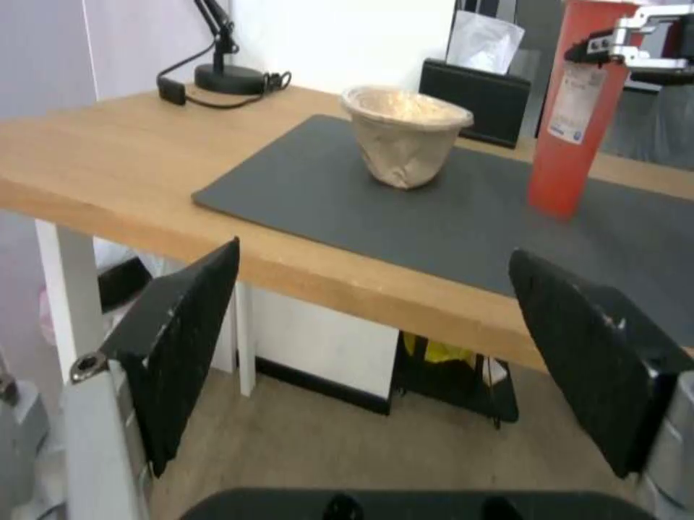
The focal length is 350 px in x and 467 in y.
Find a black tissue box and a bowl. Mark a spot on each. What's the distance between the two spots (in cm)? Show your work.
Black tissue box: at (495, 96), depth ≈ 65.4 cm
Bowl: at (405, 131), depth ≈ 34.4 cm
Offset in the image plane ≈ 26.0 cm
Depth offset = 65.4 − 34.4 = 31.0 cm
Straight-line distance = √(offset in the image plane² + depth offset²) = √(26.0² + 31.0²) = 40.5 cm
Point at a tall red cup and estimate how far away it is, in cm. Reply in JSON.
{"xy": [584, 92], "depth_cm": 35.9}
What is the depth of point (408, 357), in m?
1.300
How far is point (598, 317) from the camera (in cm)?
8.1
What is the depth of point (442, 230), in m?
0.335
